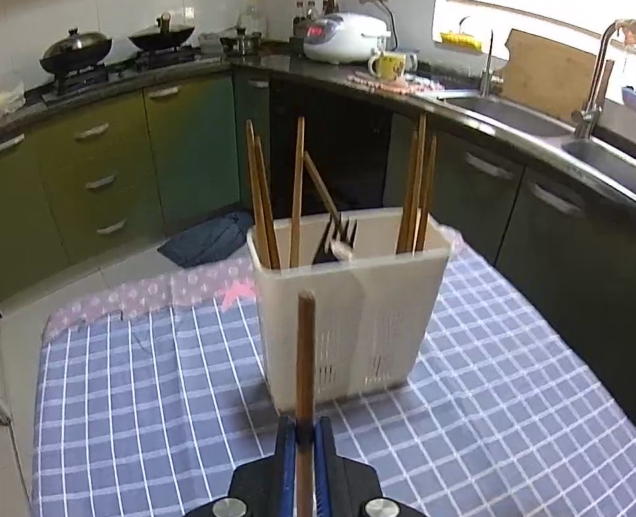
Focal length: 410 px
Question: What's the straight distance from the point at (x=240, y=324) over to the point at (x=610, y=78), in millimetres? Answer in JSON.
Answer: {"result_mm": 1314}

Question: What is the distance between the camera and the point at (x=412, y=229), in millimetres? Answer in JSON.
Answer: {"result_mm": 329}

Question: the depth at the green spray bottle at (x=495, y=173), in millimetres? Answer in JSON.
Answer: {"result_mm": null}

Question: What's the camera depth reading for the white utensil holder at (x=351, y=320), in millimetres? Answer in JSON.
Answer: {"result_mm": 298}

